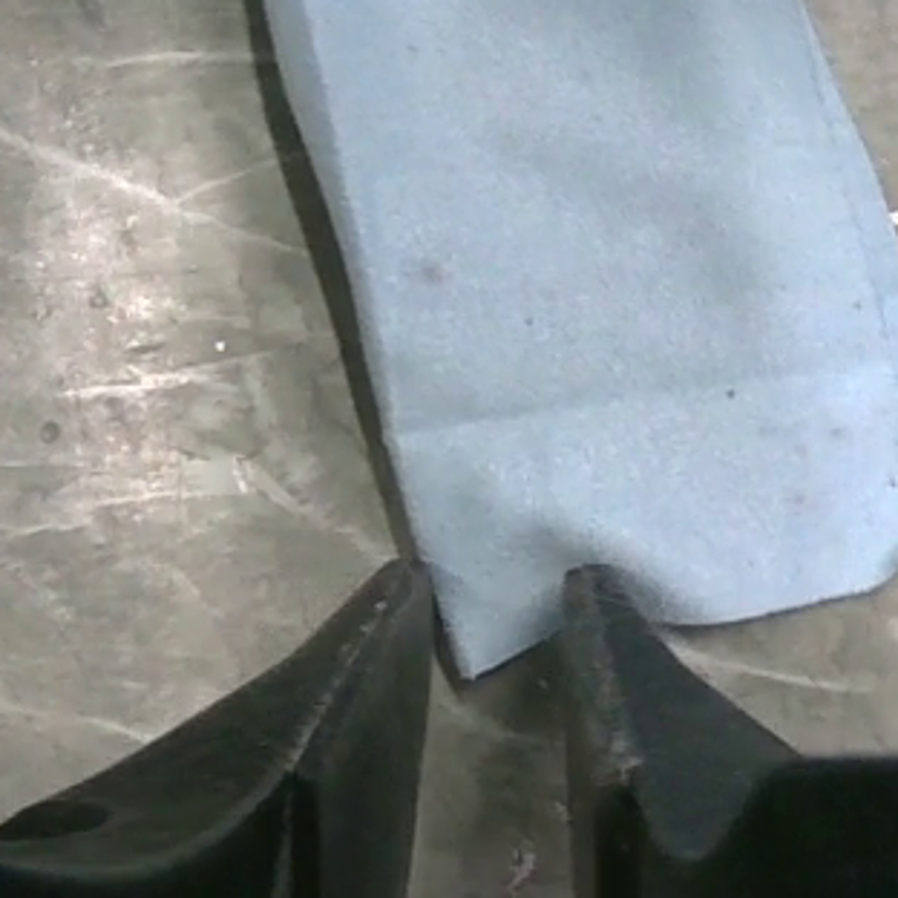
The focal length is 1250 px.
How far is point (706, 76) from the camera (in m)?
0.16
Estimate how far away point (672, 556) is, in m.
0.15
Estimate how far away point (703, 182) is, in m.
0.16
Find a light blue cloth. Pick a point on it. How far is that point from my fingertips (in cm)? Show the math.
Where the fingertips would meet: pixel (495, 597), depth ~ 14.9 cm
Light blue cloth: pixel (651, 358), depth ~ 15.6 cm
Forward = object depth - fingertip depth = 15.6 - 14.9 = 0.7 cm
Right of the fingertips ~ 1.9 cm
Down from the fingertips ~ -2.9 cm
Total distance = sqrt(forward**2 + right**2 + down**2) = sqrt(0.7**2 + 1.9**2 + (-2.9)**2) = 3.5 cm
